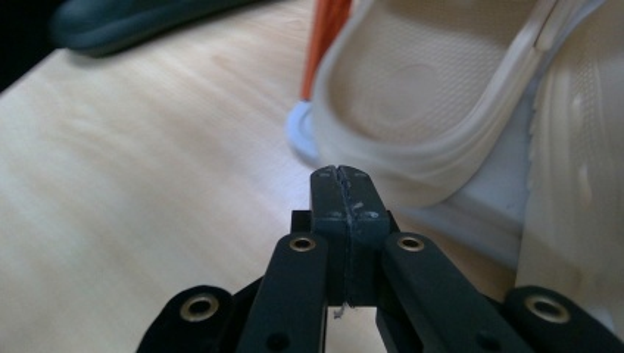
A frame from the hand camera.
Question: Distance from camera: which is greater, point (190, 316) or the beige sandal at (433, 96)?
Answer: The farther one is the beige sandal at (433, 96).

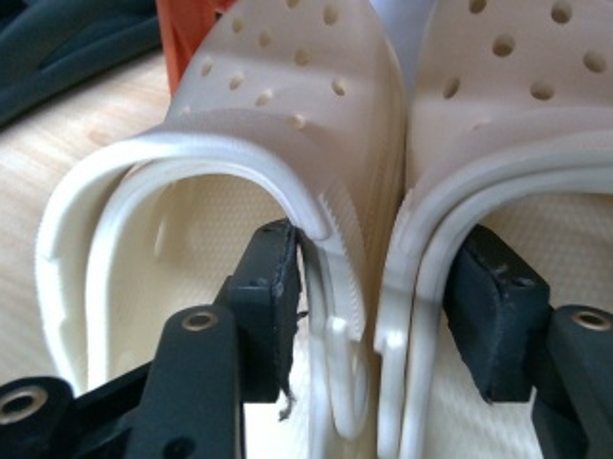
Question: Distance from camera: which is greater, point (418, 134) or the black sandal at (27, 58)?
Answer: The farther one is the black sandal at (27, 58).

